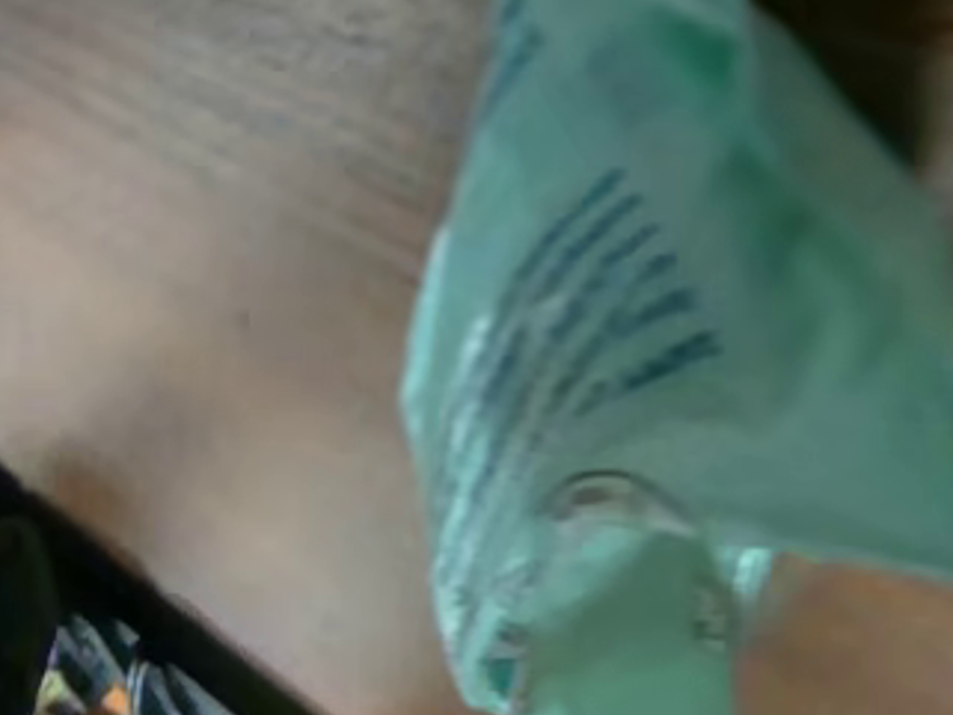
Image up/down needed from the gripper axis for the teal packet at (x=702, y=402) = up
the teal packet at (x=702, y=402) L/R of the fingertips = right
